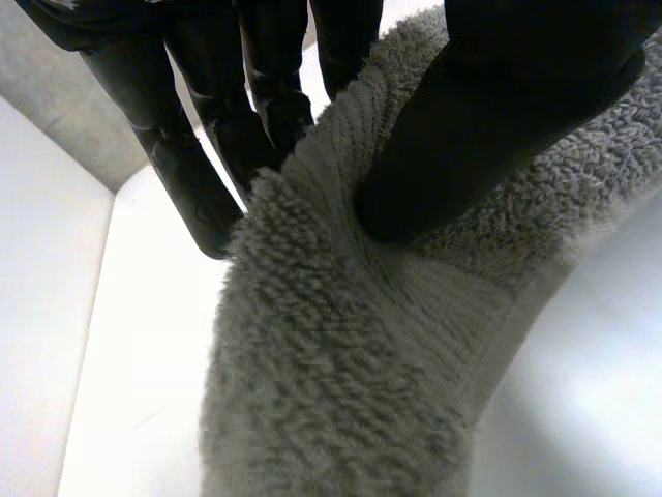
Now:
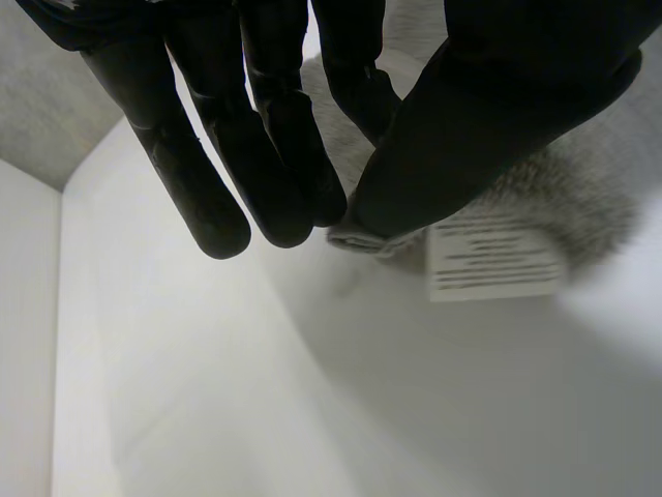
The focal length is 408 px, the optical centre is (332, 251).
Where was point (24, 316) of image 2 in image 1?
[64, 300]
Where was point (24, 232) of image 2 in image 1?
[77, 226]
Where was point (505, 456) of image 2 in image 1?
out of view
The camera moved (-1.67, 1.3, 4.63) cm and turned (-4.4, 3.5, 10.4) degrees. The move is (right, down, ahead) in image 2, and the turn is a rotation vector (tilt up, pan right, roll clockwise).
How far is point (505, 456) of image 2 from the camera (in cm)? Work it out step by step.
In image 1: out of view, so can't triangulate
Depth ≈ 13.8 cm
